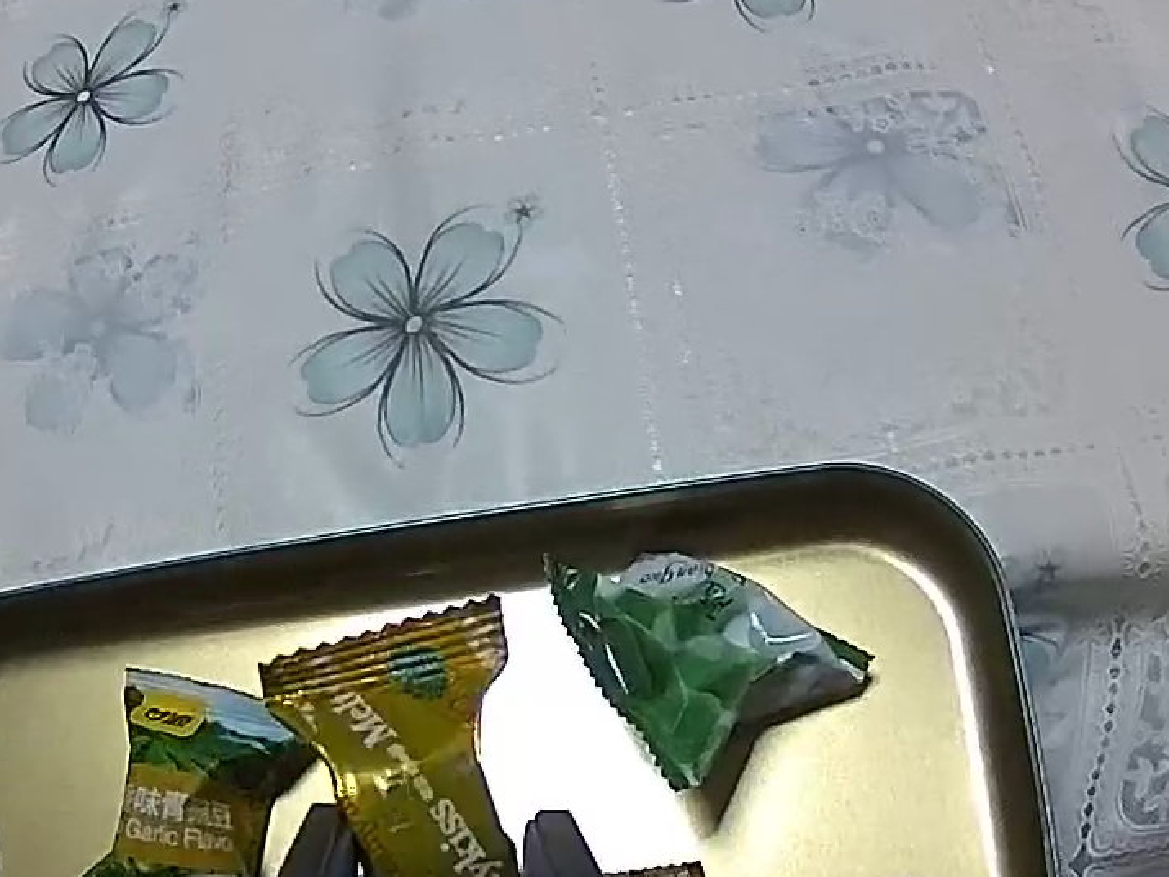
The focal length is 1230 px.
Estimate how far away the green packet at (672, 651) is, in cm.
28.5
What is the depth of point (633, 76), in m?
0.369
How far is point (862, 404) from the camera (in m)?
0.314
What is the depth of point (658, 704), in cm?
27.3
